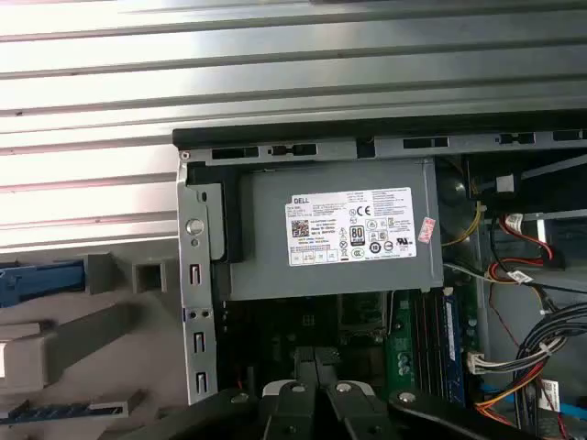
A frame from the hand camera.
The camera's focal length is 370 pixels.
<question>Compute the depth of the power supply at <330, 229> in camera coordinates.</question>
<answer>220 millimetres.</answer>
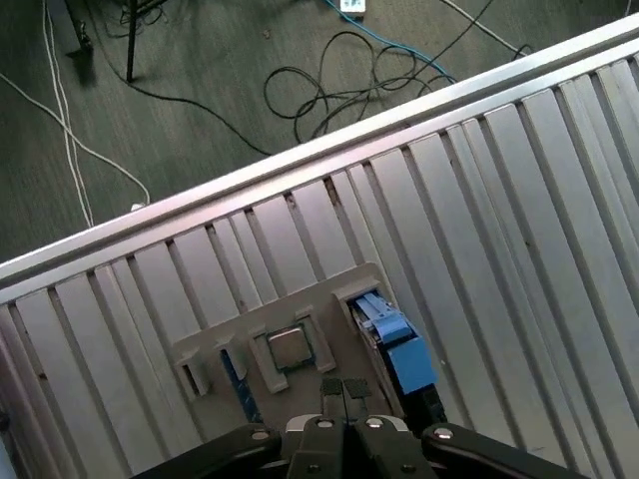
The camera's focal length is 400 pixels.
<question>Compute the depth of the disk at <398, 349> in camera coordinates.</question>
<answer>217 millimetres.</answer>
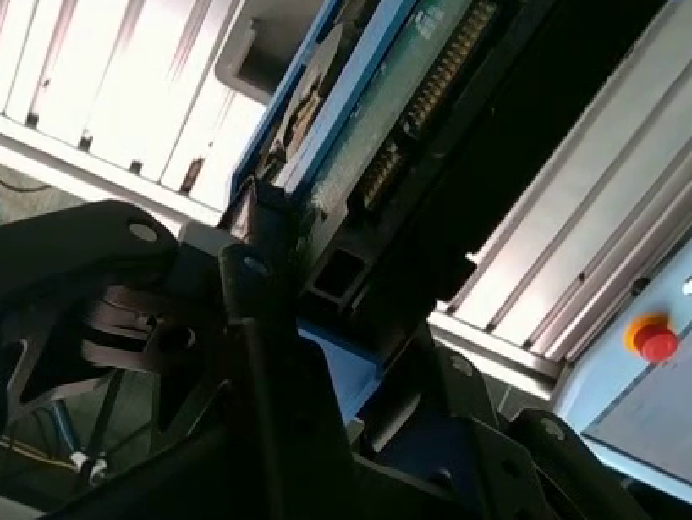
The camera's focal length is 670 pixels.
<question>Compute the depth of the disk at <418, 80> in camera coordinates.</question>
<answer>109 millimetres.</answer>
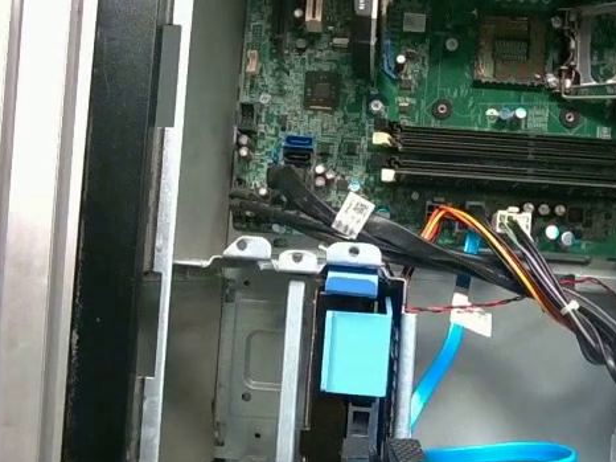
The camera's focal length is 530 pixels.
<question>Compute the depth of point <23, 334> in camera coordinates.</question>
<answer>343 millimetres.</answer>
